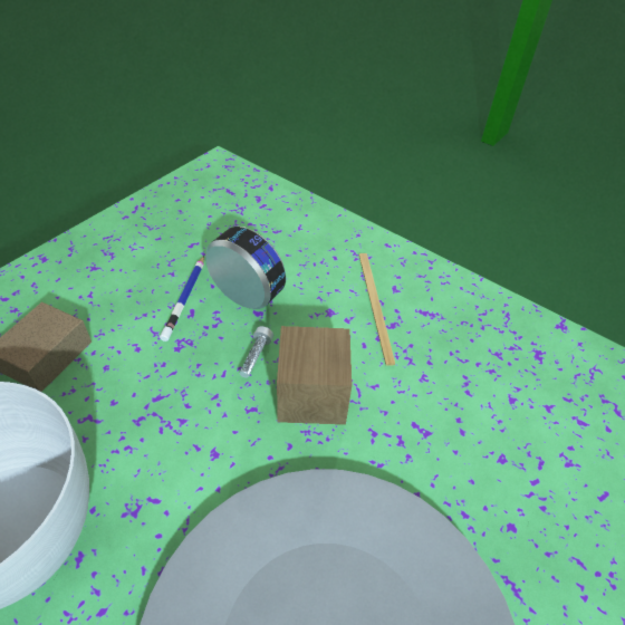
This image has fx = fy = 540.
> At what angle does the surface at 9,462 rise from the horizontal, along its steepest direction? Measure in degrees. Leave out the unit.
60
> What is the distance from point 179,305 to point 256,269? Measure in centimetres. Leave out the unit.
10.4
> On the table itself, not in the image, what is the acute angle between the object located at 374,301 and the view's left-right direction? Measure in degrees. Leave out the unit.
84
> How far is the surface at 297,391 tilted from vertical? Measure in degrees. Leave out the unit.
0
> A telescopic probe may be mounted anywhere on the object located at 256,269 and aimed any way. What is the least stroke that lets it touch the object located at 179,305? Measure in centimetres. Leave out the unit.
2.7
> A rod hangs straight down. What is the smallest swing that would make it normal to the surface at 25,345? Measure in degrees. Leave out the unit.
0
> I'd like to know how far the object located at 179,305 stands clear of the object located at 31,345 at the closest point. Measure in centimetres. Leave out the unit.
6.7
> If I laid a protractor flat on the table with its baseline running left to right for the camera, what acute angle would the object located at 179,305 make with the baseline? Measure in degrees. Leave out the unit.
79
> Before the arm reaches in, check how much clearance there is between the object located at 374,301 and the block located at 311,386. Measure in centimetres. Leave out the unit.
4.2
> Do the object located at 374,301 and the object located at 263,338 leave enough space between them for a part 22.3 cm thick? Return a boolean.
False
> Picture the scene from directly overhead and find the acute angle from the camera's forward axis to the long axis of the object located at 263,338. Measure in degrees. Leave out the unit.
15
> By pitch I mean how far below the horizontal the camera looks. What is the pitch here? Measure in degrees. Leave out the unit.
48
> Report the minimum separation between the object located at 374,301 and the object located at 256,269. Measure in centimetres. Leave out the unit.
9.8
